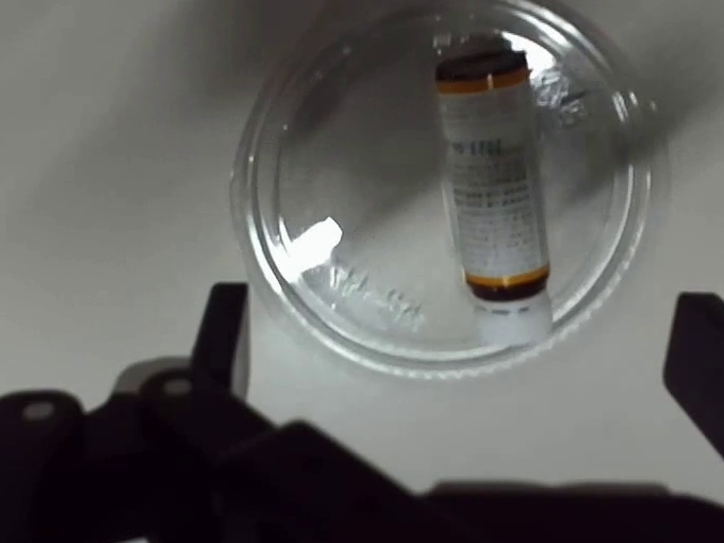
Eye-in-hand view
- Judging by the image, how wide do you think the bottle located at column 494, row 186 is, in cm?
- approx. 2.6 cm
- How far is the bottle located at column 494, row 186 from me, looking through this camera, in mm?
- approx. 208 mm
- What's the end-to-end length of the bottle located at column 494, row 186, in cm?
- approx. 8.9 cm
